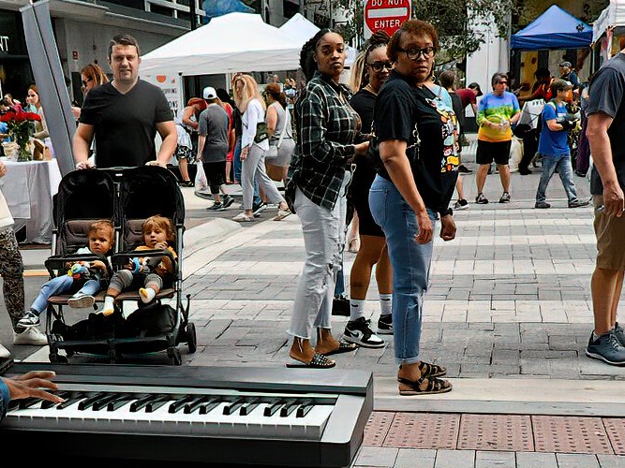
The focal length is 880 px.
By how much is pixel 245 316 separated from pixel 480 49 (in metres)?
21.3

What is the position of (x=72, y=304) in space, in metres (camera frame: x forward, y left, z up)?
(4.64, 1.30, -0.38)

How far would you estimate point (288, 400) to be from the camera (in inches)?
75.5

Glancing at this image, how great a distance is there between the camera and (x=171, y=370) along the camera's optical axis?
2.10 metres

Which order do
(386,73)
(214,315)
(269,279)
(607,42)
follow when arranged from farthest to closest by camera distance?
1. (607,42)
2. (269,279)
3. (214,315)
4. (386,73)

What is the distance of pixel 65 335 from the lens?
492 cm

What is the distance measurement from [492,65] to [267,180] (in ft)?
54.8

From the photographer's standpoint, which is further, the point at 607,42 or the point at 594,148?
the point at 607,42

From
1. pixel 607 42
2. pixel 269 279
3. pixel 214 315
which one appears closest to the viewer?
pixel 214 315

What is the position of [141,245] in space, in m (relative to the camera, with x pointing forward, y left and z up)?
(5.17, 1.03, -0.07)

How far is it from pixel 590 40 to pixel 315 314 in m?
16.2

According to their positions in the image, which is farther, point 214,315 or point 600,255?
point 214,315

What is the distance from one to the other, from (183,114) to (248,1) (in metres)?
32.9

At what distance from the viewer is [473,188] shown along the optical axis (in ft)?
47.7

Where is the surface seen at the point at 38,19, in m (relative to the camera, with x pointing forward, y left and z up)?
(4.77, 1.53, 1.20)

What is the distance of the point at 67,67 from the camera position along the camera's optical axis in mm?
35319

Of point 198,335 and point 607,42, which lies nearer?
point 198,335

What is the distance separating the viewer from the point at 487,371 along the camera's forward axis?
4.96 m

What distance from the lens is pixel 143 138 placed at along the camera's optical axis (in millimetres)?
5644

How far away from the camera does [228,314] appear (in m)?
6.55

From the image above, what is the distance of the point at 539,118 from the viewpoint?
525 inches

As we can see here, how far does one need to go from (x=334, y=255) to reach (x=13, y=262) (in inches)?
85.7

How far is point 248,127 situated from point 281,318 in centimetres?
576
